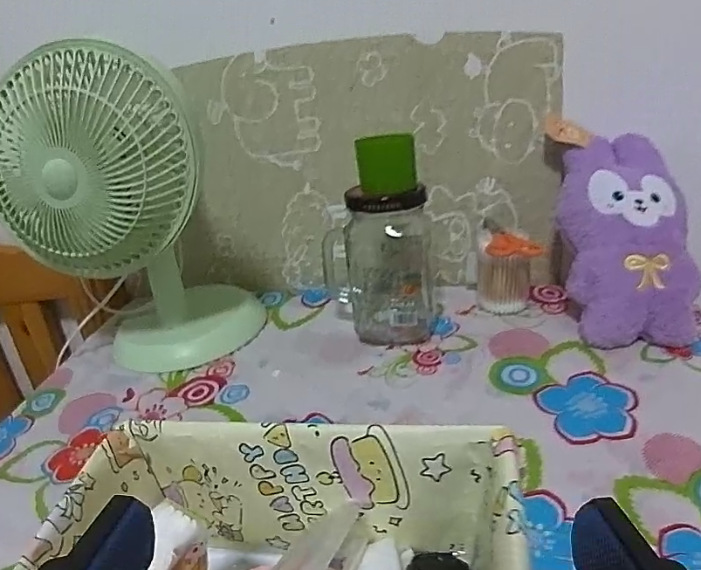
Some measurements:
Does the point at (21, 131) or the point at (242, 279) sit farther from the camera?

the point at (242, 279)

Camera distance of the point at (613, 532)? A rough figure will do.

87 mm

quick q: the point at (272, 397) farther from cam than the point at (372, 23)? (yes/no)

no

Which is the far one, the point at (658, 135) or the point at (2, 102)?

the point at (658, 135)

